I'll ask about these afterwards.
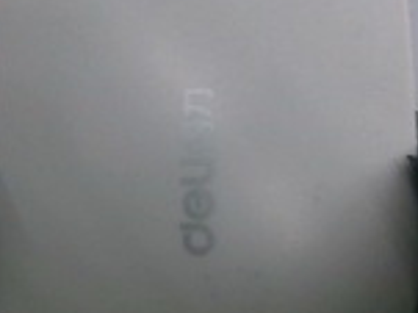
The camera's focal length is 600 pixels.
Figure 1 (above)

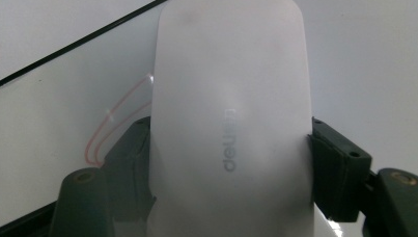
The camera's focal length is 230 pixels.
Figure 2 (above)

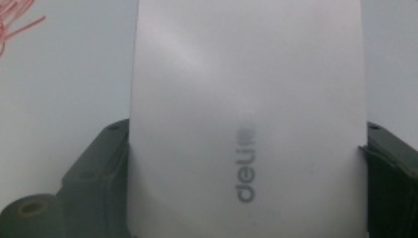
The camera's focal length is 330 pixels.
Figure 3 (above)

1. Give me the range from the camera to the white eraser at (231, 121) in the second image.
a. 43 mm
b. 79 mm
b
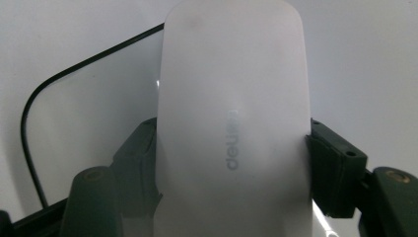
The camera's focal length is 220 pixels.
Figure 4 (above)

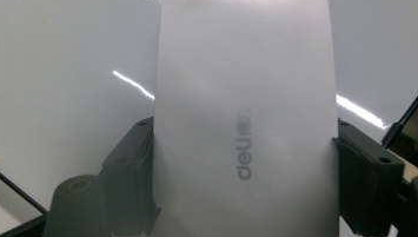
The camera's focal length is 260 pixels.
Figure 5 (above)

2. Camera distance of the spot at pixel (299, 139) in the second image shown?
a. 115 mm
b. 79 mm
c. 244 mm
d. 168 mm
b
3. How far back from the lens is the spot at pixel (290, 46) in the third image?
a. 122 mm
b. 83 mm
b
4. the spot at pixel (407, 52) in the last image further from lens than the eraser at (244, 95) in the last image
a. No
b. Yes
b
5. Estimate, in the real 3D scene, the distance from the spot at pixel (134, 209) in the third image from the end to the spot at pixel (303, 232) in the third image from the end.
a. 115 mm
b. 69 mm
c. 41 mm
c
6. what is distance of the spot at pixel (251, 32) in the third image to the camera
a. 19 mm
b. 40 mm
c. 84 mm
c
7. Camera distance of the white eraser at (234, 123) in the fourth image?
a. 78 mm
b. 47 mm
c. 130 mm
a
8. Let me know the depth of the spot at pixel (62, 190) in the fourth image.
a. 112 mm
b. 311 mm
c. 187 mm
a
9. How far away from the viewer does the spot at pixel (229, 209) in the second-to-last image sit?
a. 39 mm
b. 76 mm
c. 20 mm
b
